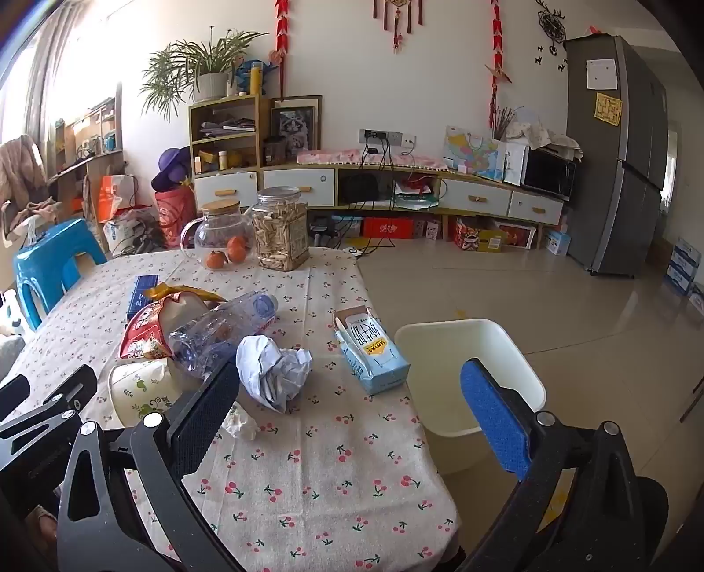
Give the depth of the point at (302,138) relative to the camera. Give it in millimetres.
1394

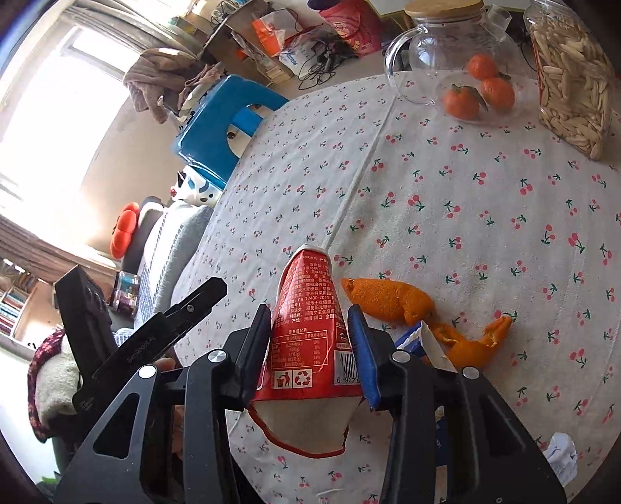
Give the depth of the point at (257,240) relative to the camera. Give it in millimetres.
339

